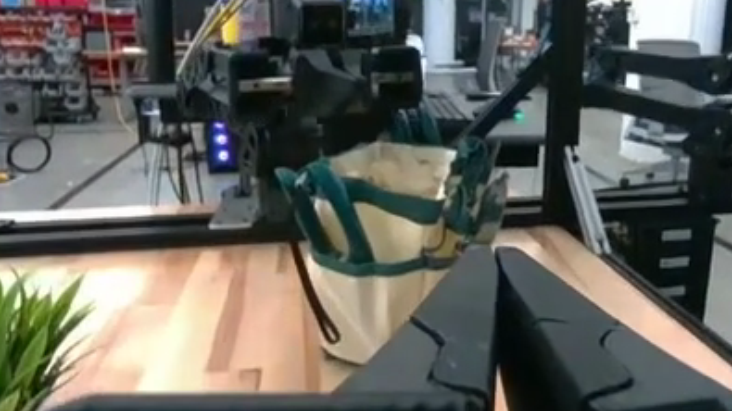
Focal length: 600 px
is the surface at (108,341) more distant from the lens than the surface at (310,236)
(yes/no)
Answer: yes
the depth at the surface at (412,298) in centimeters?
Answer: Close to 47.0 cm.
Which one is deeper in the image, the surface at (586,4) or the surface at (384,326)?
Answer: The surface at (586,4), it's more distant.
